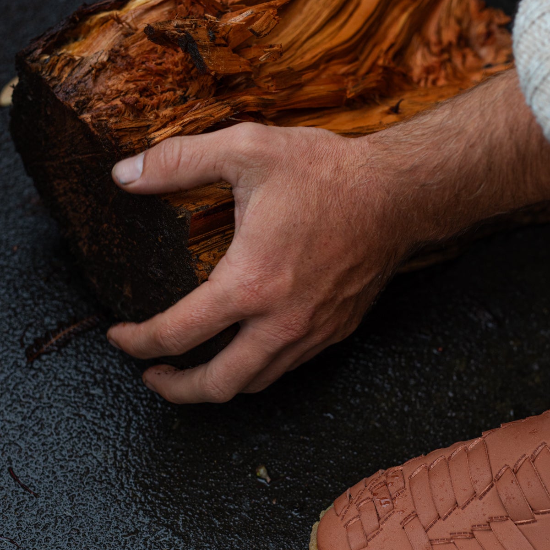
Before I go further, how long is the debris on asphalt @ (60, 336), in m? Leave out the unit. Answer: 0.043
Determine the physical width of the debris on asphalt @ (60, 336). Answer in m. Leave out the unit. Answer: 0.010
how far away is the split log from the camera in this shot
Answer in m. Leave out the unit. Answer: 0.561
